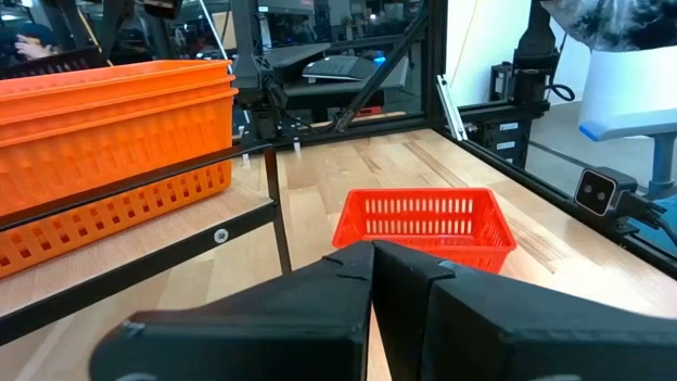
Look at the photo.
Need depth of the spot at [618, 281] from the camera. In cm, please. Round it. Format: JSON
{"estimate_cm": 33}

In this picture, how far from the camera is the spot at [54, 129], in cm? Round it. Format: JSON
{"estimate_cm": 15}

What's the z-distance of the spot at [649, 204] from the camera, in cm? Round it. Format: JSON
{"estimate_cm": 35}

